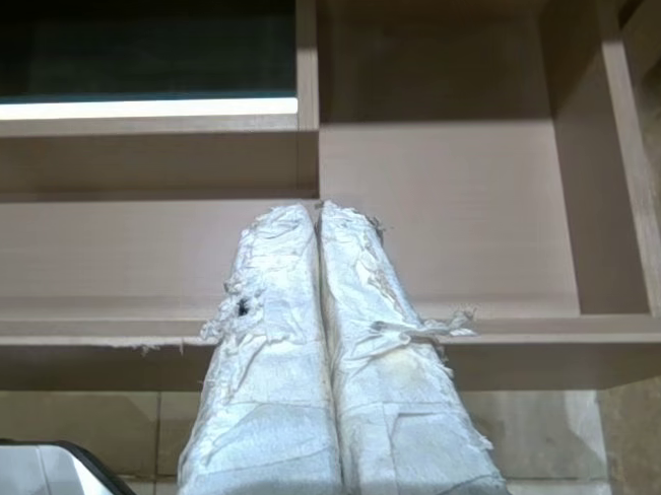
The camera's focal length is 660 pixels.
- Does the spot at <41, 413> sit beyond the 20 in mark from the camera?
- yes
- Does the spot at <595, 299> sit beyond the 10 in mark from the camera?
- yes
- Does the spot at <220, 217> sit beyond the 10 in mark from the camera?
- yes
- Does the spot at <145, 436> sit beyond the 10 in mark from the camera?
- yes
